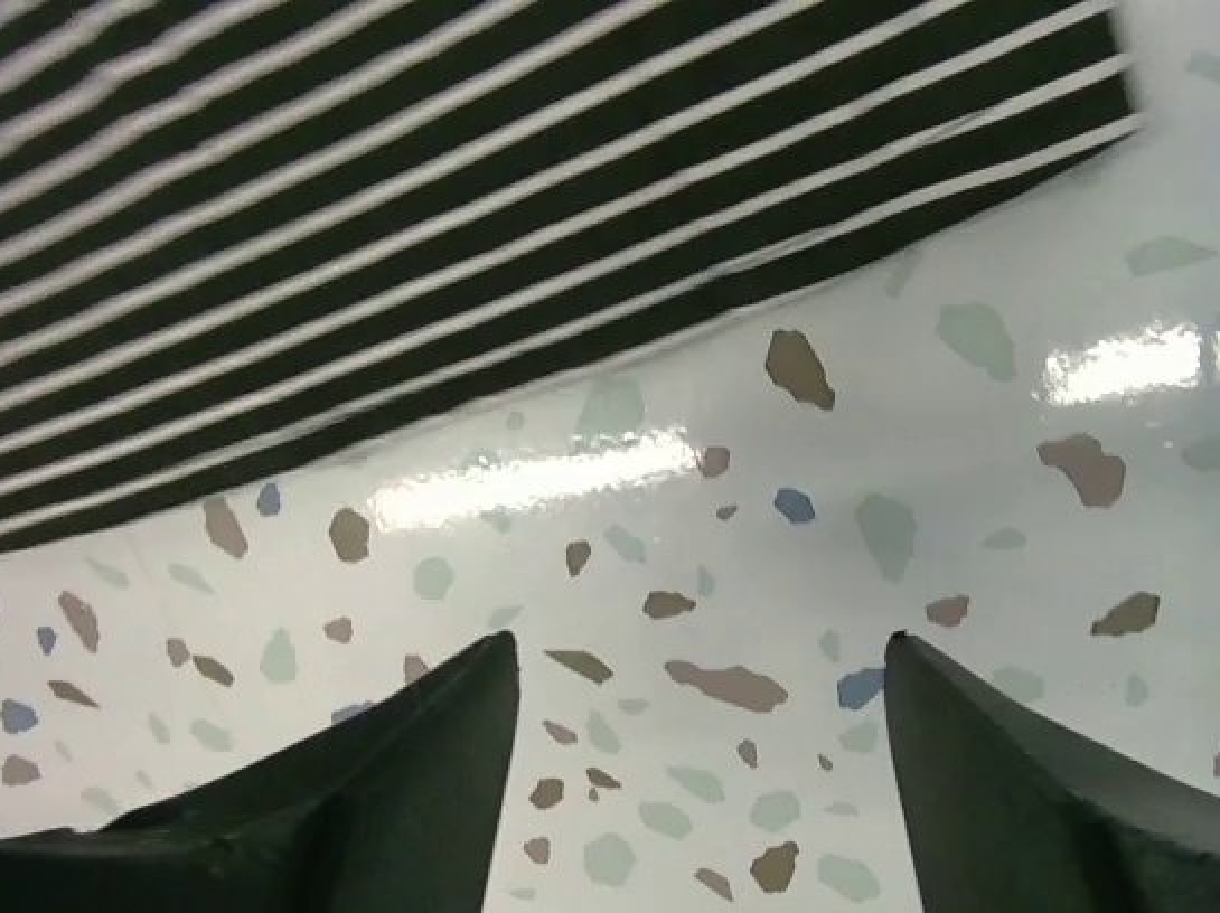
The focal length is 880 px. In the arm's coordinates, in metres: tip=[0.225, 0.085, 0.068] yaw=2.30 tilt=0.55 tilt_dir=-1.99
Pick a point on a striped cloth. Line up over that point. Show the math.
Striped cloth: at (278, 229)
Spot straight below the gripper: (765, 533)
Gap right in the picture ≈ -0.114 m
Gap up in the picture ≈ 0.067 m
Picture right, in the arm's axes = (cos(yaw), sin(yaw)) = (cos(2.30), sin(2.30)) = (-0.666, 0.746)
Picture up, in the arm's axes = (-sin(yaw), cos(yaw)) = (-0.746, -0.666)
Move = gap right × picture right + gap up × picture up = -0.114 × (-0.666, 0.746) + 0.067 × (-0.746, -0.666) = (0.026, -0.130) m
Target = tip + move = (0.225, 0.085) + (0.026, -0.130) = (0.251, -0.045) m
Length of the move = √(0.026² + (-0.130)²) = 0.133 m
Already lined up (within 0.02 m)? 0.133 ≥ 0.02, so no
